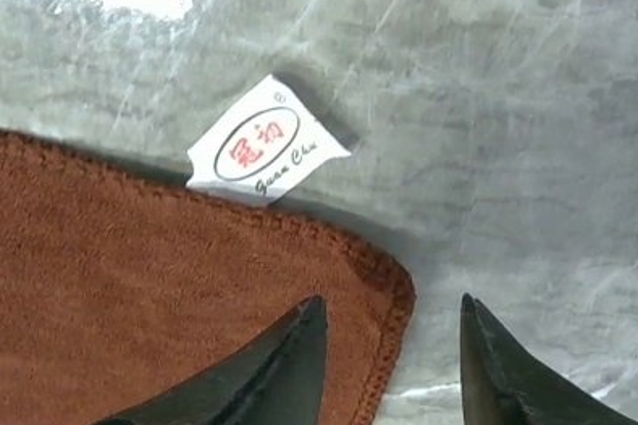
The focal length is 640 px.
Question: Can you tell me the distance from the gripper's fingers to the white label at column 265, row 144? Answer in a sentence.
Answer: The straight-line distance between the gripper tips and the white label at column 265, row 144 is 49 millimetres.

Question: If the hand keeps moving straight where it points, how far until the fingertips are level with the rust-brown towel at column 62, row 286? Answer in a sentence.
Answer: The fingertips would come level with the rust-brown towel at column 62, row 286 after a forward move of 17 millimetres.

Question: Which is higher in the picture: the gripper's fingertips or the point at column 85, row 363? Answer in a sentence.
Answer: In the picture, the gripper's fingertips appear higher than the point at column 85, row 363.

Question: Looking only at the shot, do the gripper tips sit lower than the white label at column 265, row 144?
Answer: Yes.

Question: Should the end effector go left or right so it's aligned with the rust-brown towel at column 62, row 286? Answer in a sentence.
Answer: To center on the rust-brown towel at column 62, row 286, the arm must translate left.

